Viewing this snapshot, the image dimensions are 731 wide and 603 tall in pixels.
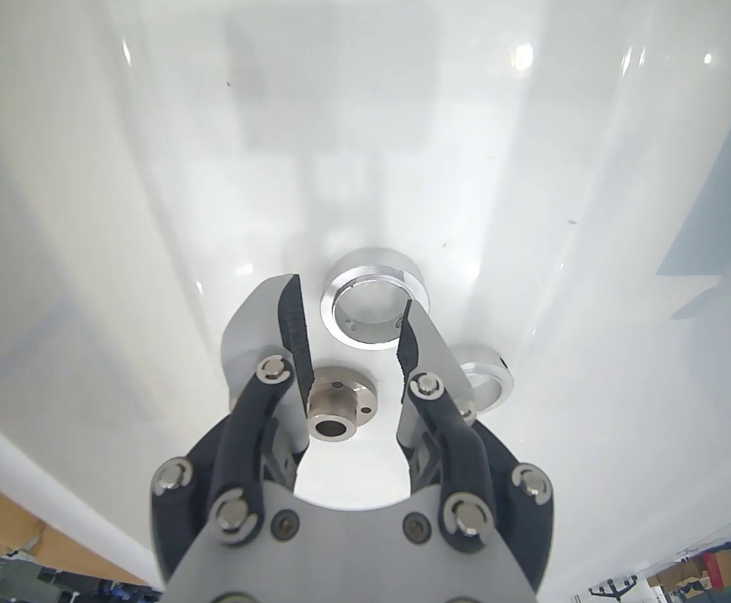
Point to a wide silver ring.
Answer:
(371, 303)

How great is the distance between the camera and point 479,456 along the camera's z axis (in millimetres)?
72

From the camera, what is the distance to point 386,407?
8.14 inches

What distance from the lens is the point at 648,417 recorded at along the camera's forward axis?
0.782ft

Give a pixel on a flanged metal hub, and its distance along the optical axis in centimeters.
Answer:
(335, 412), 17.4 centimeters

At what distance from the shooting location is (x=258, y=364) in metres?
0.092

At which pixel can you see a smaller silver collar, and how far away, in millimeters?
(488, 384), 182 millimeters

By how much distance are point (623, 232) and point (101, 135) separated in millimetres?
217

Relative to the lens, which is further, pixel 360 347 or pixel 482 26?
pixel 360 347

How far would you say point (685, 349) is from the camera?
18.1cm

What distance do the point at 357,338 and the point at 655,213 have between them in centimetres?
14.1

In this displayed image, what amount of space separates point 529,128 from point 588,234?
0.055 m

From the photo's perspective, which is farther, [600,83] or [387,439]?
[387,439]

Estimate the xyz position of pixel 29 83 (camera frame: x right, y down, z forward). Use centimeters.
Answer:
(-12.3, -8.1, 9.7)

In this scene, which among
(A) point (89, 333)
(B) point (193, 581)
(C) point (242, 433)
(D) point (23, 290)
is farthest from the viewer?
(A) point (89, 333)

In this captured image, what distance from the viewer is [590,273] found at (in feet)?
0.483

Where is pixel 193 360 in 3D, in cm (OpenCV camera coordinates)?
(-10.4, 3.5, 18.0)

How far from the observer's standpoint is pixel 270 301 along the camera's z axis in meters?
0.105

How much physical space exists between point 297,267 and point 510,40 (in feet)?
0.370

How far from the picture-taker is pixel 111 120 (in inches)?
4.20
